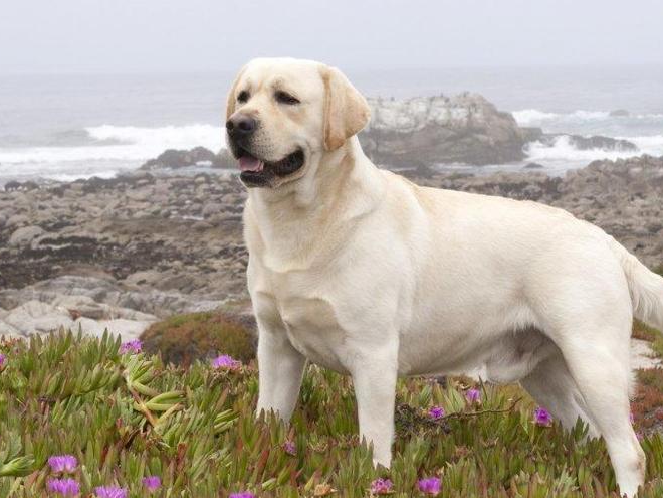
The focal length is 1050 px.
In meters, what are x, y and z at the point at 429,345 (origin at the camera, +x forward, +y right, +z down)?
(5.34, 0.50, 0.49)

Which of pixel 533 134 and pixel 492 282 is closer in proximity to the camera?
pixel 492 282

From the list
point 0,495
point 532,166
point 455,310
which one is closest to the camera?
point 0,495

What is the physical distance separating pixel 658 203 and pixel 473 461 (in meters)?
33.9

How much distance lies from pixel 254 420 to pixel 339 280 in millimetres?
778

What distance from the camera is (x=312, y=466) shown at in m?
4.59

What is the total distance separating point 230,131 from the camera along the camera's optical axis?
4.77m

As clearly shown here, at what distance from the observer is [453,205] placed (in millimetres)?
5574

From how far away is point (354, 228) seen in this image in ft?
16.6

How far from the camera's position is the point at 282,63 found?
5.03 metres

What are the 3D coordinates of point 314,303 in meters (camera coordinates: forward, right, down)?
(4.95, -0.08, 0.26)

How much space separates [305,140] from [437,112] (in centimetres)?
6251

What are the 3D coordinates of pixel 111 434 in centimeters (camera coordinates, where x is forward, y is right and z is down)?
(456, -96, 80)

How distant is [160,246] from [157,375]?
2502 cm

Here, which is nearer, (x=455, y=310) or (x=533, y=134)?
(x=455, y=310)

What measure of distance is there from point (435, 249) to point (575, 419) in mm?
1387

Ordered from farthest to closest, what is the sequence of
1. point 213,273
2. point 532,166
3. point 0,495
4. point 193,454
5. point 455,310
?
point 532,166 > point 213,273 > point 455,310 > point 193,454 > point 0,495

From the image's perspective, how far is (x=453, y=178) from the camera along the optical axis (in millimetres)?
46093

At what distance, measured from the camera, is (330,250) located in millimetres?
5005

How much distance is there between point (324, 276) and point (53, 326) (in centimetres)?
1562

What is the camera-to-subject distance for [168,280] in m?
27.0

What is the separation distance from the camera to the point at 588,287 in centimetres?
523

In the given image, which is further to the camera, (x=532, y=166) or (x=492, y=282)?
(x=532, y=166)
